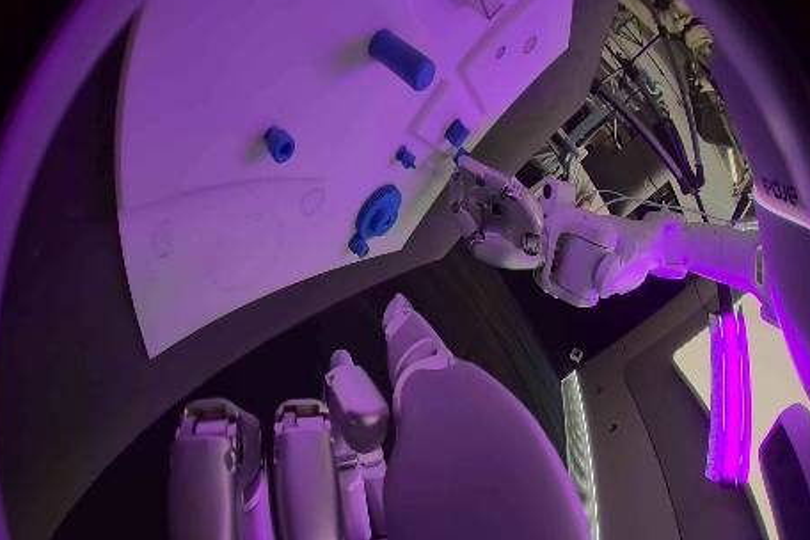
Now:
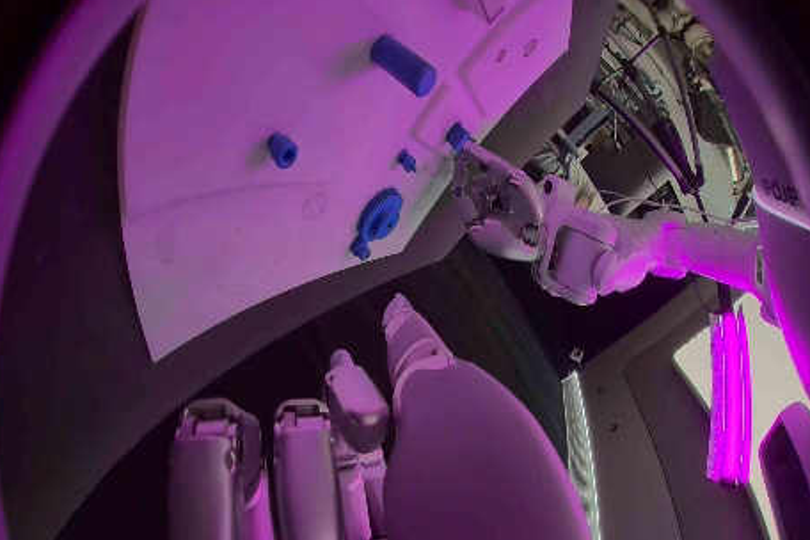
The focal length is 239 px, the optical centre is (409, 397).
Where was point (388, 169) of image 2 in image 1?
[386, 165]
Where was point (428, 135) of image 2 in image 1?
[428, 132]
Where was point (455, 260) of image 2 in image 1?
[454, 258]
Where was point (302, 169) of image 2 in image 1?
[300, 164]
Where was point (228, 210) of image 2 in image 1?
[225, 205]
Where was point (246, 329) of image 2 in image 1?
[243, 326]
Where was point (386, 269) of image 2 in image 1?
[385, 266]
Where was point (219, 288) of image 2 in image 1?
[216, 284]
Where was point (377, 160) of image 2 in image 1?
[375, 156]
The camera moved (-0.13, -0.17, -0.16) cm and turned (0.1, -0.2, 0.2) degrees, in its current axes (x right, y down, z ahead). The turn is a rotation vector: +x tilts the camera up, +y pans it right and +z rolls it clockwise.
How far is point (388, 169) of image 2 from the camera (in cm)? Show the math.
In image 1: (386, 165)
Lens distortion: small
Without the rotation = (386, 165) rotated by (-0.1, 0.2, -0.2) degrees = (386, 166)
Disparity in y = 166 - 169 = -3 px, too small to triangulate
Estimated depth ≈ 19.6 cm
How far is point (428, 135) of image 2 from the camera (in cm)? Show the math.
In image 1: (428, 132)
Lens distortion: too large to triangulate
Estimated depth ≈ 17.9 cm
